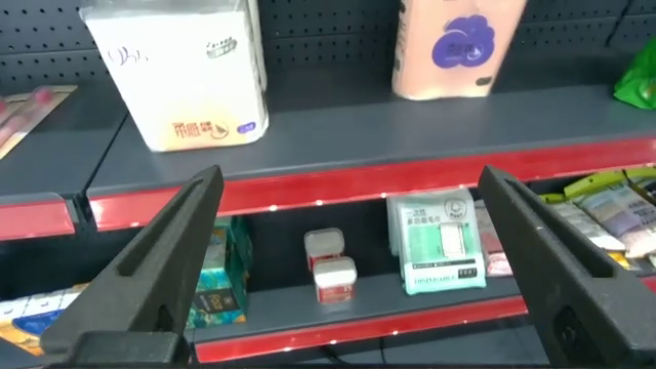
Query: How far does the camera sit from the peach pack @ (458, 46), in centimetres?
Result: Roughly 45.0 centimetres from the viewpoint.
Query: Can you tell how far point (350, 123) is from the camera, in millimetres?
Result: I'd say 461 millimetres.
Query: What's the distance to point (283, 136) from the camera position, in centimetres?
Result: Maybe 44.1 centimetres.
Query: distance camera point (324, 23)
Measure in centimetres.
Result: Maybe 57.4 centimetres.
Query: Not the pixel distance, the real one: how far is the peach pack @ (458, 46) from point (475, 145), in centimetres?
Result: Around 14.4 centimetres, point to point.
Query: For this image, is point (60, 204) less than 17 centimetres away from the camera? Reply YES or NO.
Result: NO
